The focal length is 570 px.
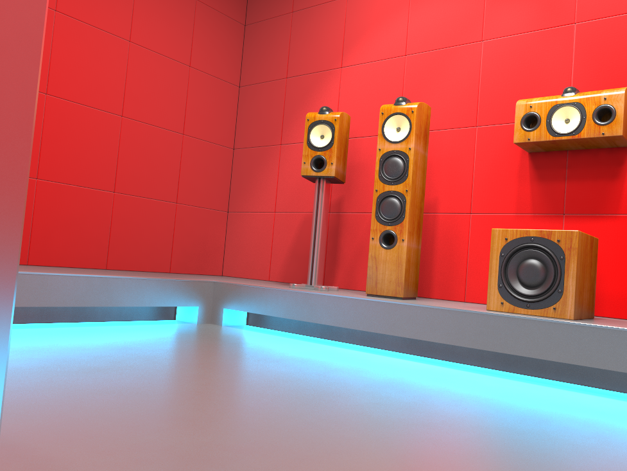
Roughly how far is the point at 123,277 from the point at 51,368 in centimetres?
114

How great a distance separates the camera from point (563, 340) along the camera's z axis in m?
2.11

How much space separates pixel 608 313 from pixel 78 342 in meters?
2.40

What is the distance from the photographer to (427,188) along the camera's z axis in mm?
3402

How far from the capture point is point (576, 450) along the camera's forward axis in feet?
4.35

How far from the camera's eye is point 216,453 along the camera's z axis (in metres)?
1.10

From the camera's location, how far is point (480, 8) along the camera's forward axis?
330 centimetres

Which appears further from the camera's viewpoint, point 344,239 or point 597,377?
point 344,239

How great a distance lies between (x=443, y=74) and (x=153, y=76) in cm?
194

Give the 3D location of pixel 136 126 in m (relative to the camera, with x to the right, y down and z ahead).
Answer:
(-1.18, -0.72, 3.80)

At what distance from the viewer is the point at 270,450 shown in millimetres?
1145

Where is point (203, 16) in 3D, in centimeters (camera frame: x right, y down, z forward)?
(-81, -162, 422)

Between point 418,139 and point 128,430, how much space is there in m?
2.16

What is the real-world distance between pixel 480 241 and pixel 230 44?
2529 mm

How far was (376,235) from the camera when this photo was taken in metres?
2.93

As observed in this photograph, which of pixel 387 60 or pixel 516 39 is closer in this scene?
pixel 516 39

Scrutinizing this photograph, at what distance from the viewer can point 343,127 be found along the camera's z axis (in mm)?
3308

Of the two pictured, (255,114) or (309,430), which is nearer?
(309,430)

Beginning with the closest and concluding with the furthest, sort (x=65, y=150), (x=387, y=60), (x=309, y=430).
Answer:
(x=309, y=430) → (x=65, y=150) → (x=387, y=60)

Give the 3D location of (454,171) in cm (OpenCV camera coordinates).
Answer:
(82, -37, 330)

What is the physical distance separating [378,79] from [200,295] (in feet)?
5.85

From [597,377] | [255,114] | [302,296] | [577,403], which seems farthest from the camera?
[255,114]

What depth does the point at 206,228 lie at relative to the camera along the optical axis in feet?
14.1
